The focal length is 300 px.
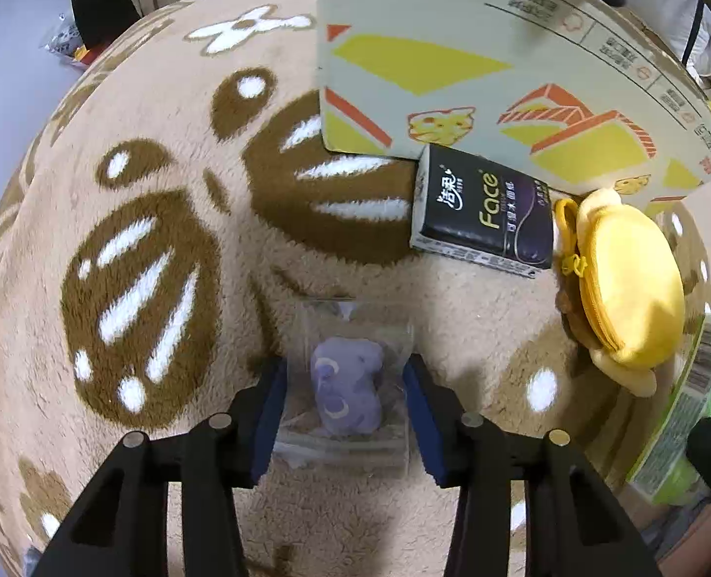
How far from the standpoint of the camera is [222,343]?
0.12 m

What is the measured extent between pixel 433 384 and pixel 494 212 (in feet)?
0.23

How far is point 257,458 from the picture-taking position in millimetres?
68

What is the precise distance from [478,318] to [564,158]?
0.09m

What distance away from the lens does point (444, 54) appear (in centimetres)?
7.4

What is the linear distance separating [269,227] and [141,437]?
100 mm

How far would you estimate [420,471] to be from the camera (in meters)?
0.11

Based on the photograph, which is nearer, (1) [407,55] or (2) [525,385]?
(1) [407,55]

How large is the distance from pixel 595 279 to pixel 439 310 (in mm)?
75

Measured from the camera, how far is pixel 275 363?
11.1 centimetres

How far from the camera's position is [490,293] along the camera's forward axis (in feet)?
0.43

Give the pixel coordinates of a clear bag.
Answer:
(346, 391)

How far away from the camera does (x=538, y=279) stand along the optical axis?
0.13 m

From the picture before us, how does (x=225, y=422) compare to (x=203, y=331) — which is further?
(x=203, y=331)

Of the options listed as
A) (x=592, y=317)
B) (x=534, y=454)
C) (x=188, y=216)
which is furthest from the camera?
(x=188, y=216)

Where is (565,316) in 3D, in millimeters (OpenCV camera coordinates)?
(109, 15, 130)

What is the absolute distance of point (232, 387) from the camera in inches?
4.59

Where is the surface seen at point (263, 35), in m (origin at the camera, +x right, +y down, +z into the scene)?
(-0.067, -0.189, 0.159)
